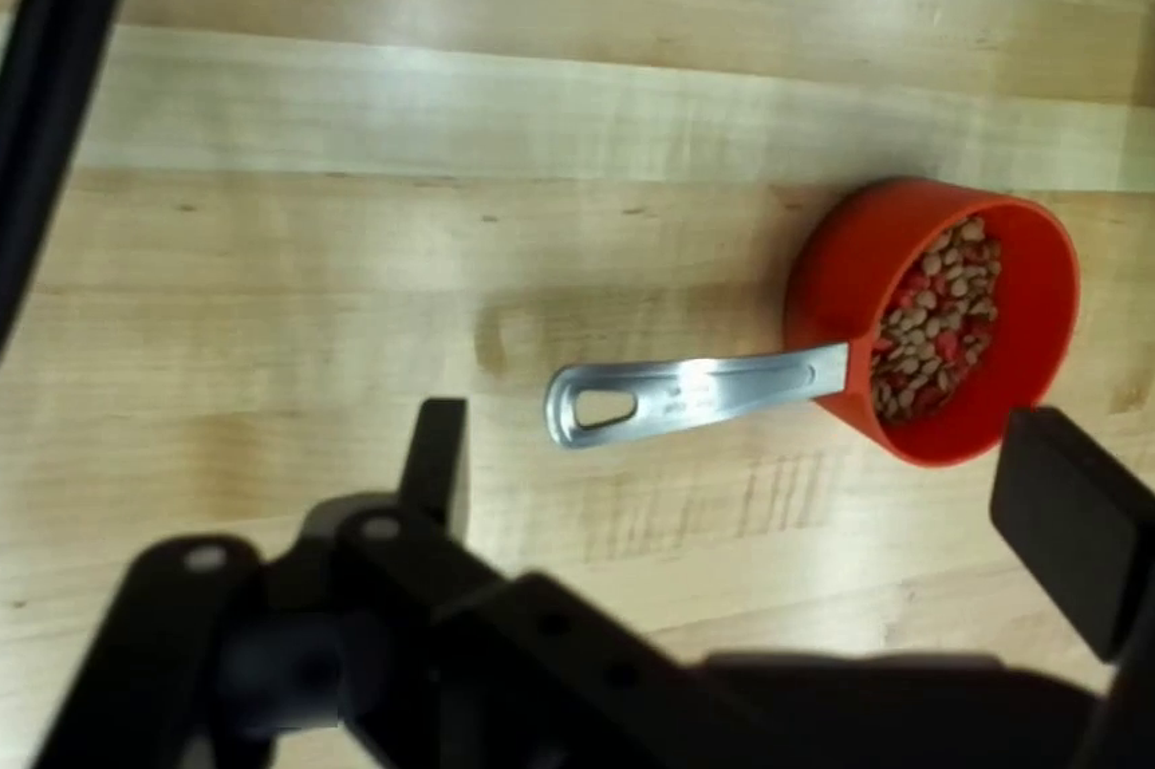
From this vantage point, how far off is the red cup at (864, 245)?
1: 114 mm 2: 240 mm
2
How wide is the red cup at (864, 245), so I know how far to open the claw?
1: 78 mm 2: 40 mm
1
